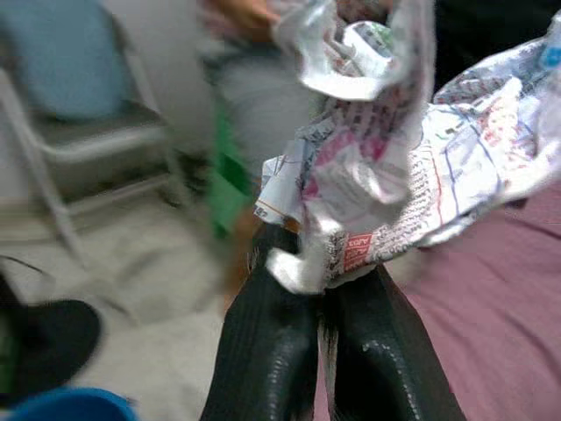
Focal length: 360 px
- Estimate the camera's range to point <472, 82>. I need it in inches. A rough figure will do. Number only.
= 3
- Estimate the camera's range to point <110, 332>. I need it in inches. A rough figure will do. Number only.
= 37
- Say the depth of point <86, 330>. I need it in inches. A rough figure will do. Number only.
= 37
